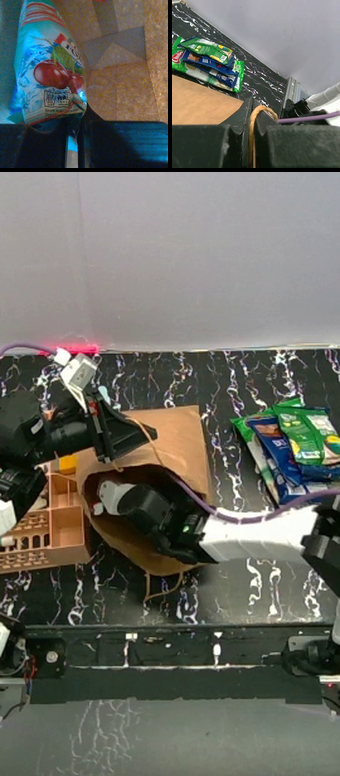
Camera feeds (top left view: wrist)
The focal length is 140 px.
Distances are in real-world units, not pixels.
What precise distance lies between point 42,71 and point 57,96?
0.060ft

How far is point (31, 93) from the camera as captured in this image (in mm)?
83

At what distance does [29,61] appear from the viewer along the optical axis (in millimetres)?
90

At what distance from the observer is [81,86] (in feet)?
0.309

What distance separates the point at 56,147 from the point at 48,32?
0.255 ft

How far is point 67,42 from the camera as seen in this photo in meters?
0.103

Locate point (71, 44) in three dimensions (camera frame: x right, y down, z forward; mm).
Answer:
(-10, -30, 106)

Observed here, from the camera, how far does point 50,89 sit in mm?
85

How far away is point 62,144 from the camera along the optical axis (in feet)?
0.261

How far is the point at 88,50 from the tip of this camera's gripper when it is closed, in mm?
184

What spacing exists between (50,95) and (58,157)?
0.035 metres

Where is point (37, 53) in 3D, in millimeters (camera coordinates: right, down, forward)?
(-31, -20, 91)

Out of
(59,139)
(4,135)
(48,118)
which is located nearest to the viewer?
(4,135)

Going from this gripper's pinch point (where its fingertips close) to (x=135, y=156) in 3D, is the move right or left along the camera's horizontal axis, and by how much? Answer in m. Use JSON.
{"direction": "right", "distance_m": 0.021}

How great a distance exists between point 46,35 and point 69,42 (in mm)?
17

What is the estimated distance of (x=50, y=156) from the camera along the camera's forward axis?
0.187 feet

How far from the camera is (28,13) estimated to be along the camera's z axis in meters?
0.106

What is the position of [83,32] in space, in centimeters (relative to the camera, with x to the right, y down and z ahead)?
(-0.2, -10.3, 27.6)

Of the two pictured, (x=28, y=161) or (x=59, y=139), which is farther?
(x=59, y=139)

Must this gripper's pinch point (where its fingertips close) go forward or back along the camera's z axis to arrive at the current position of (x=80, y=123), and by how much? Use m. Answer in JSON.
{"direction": "back", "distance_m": 0.055}

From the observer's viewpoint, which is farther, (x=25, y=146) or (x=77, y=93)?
(x=77, y=93)

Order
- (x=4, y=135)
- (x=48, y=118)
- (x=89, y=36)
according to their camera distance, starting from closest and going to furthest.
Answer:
(x=4, y=135), (x=48, y=118), (x=89, y=36)

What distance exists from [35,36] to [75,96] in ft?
0.167

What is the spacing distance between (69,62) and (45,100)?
1.23 inches

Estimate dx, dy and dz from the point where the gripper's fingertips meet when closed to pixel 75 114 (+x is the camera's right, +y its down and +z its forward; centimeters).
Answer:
(0.4, 0.1, -6.0)

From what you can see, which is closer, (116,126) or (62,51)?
(116,126)

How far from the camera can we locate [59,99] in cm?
8.5
